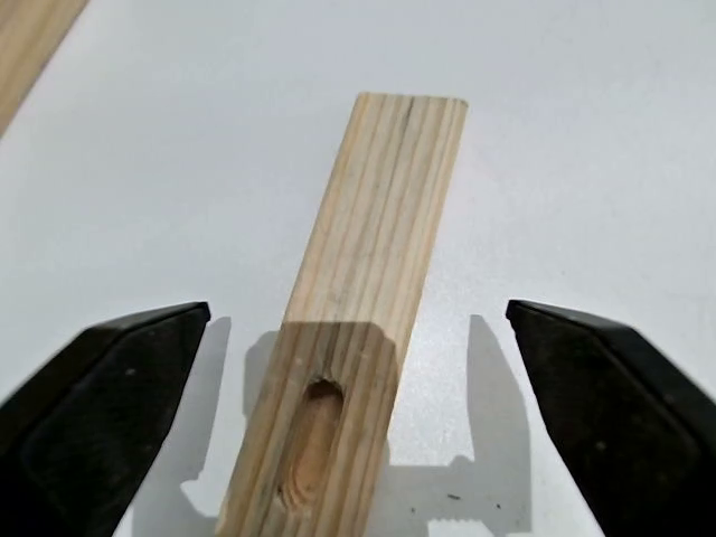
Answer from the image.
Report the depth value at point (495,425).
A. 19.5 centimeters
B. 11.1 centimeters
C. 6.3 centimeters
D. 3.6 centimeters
B. 11.1 centimeters
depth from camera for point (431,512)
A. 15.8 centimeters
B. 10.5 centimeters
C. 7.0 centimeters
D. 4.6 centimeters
B. 10.5 centimeters
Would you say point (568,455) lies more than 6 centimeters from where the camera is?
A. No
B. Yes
B. Yes
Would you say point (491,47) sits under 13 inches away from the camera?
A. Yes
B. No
A. Yes
